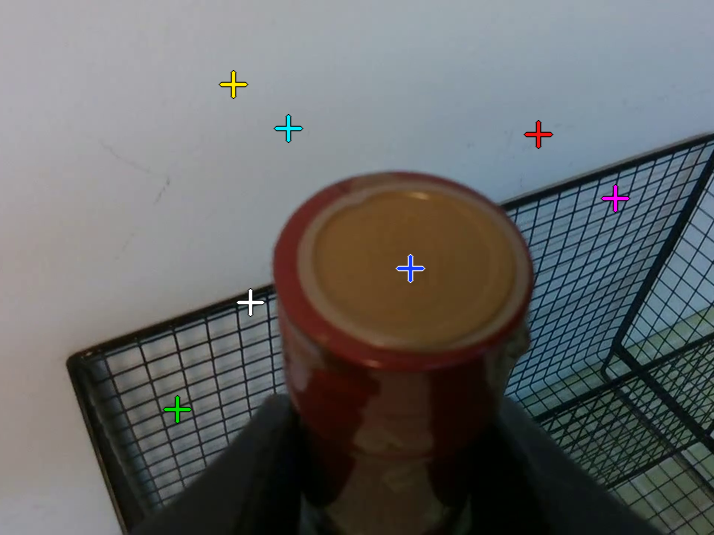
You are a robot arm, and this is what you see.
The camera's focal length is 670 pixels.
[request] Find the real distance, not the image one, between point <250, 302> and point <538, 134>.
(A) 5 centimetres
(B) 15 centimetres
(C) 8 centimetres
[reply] B
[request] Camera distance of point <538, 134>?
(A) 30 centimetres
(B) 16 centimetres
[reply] A
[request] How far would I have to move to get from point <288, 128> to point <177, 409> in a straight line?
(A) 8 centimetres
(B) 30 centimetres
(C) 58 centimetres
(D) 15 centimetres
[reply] D
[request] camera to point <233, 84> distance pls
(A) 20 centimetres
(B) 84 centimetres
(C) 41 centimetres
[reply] A
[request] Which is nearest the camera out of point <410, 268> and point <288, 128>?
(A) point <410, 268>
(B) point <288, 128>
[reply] A
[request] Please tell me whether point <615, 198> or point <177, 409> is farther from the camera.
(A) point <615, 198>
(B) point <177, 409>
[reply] A
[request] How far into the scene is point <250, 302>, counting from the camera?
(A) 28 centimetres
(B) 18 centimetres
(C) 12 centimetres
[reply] A
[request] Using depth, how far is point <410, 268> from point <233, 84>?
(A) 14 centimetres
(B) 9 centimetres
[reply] A
